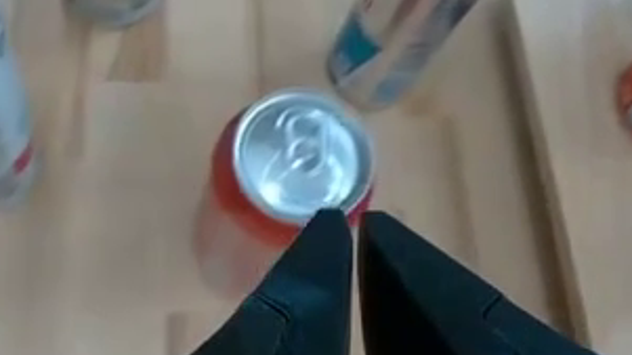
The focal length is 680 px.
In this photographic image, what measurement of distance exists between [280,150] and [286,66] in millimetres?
162

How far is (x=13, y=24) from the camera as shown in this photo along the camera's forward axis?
37.5 cm

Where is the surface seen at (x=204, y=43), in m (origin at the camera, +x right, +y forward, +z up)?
(-0.066, 0.400, 0.080)

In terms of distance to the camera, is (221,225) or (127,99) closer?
(221,225)

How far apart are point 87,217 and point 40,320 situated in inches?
2.13

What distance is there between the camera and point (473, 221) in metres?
0.402

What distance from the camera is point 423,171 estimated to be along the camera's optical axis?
0.405 m

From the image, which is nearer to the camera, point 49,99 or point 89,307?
point 89,307

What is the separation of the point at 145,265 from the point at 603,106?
27.2 cm

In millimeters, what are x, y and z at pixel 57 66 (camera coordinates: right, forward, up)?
(-144, 373, 62)

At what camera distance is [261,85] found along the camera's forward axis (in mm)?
399

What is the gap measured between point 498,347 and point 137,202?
12.32 inches

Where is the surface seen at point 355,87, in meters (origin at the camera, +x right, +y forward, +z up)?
(0.022, 0.389, 0.052)

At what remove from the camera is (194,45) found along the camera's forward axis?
398 millimetres

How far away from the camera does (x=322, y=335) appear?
0.068 meters

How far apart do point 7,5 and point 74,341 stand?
0.633ft

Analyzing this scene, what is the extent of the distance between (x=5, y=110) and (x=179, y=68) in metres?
0.141

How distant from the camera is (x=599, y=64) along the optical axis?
0.407 metres

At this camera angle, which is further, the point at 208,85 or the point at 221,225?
the point at 208,85

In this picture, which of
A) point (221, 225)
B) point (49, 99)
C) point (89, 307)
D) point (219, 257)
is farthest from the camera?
point (49, 99)

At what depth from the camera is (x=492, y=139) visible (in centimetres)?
42.5

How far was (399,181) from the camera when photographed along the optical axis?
400 millimetres

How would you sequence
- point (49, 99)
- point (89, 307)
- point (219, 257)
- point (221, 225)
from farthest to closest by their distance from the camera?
point (49, 99) → point (89, 307) → point (219, 257) → point (221, 225)
